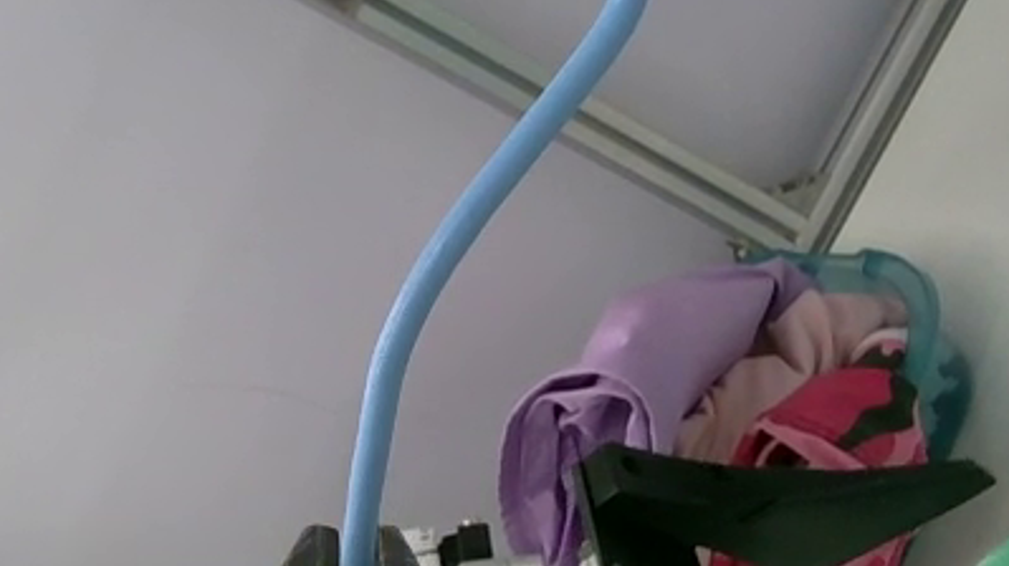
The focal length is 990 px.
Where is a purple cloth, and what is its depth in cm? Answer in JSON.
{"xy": [668, 337], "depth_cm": 54.4}
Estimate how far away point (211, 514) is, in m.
0.825
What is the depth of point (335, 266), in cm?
78.4
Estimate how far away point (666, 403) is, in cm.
50.7
